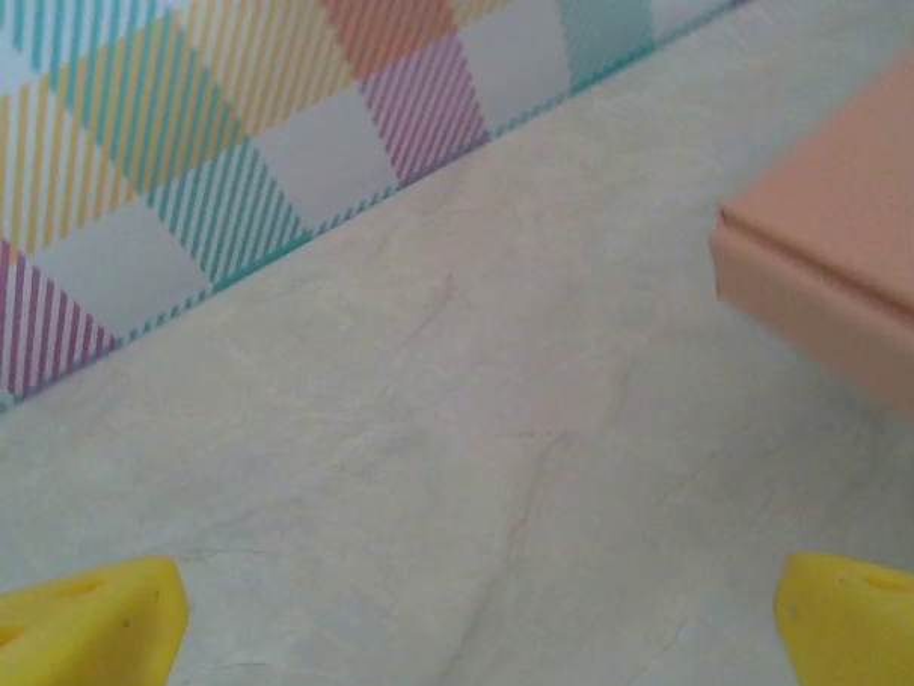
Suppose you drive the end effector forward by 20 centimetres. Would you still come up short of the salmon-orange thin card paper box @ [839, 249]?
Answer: no
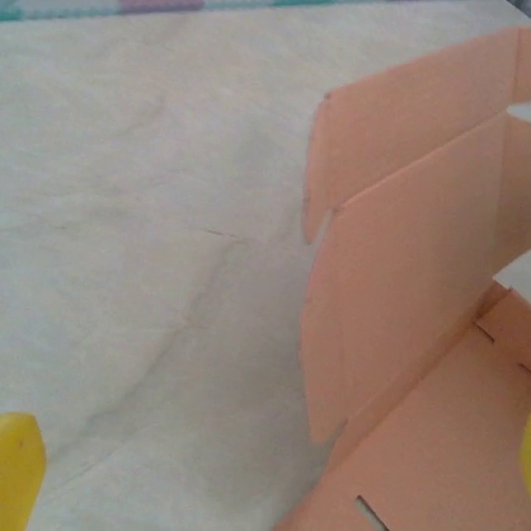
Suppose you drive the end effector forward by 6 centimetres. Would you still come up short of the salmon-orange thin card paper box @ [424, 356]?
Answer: yes
